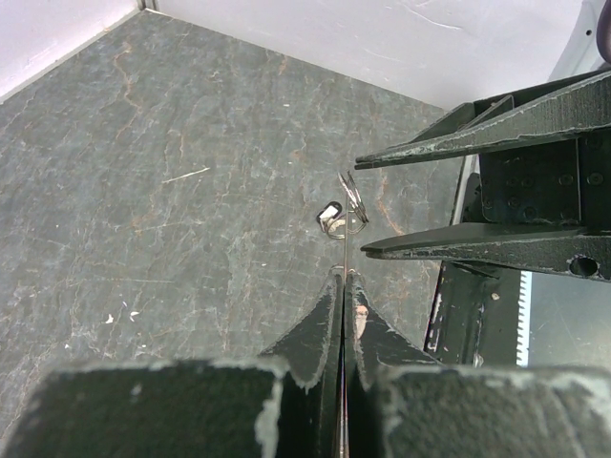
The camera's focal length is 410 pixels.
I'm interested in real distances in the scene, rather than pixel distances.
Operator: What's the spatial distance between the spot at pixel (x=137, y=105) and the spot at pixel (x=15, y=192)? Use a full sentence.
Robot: The distance separating the spot at pixel (x=137, y=105) and the spot at pixel (x=15, y=192) is roughly 0.224 m.
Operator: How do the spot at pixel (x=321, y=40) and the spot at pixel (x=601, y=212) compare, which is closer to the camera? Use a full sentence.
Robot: The nearer to the camera, of the spot at pixel (x=321, y=40) and the spot at pixel (x=601, y=212), is the spot at pixel (x=601, y=212).
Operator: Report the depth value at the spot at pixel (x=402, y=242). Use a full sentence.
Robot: In camera coordinates, the spot at pixel (x=402, y=242) has a depth of 0.162 m.
